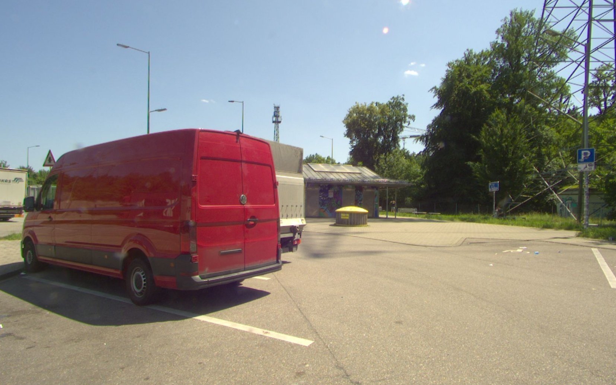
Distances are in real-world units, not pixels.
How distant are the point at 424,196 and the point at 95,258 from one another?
185ft

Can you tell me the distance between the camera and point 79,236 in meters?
6.58

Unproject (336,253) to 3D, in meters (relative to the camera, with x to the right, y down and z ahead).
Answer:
(0.88, 1.79, 11.05)

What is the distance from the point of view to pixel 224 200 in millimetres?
5239

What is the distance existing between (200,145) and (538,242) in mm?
13988

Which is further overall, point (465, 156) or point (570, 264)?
point (465, 156)

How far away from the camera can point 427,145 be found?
5377 centimetres

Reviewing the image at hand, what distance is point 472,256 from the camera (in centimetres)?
1053

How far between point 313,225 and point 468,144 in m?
38.6

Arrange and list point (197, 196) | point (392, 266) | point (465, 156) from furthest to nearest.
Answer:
point (465, 156)
point (392, 266)
point (197, 196)

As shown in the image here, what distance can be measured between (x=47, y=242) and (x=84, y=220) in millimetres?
1749

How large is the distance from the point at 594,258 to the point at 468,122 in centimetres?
4384

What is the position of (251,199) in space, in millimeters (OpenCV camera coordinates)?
(-881, 113, 5659)

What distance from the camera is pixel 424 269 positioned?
27.5 ft

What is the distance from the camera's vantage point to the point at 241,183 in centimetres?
552

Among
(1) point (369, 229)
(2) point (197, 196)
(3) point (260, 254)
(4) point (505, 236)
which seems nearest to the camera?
(2) point (197, 196)

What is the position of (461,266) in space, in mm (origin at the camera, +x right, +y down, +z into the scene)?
(3662, 1706, 8737)

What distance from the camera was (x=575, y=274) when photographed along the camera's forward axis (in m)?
7.81

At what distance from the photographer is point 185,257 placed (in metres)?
4.82

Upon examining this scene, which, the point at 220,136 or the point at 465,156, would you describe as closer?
the point at 220,136

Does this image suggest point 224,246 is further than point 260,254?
No

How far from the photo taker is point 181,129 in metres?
5.19

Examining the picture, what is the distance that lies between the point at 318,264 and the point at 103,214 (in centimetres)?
490
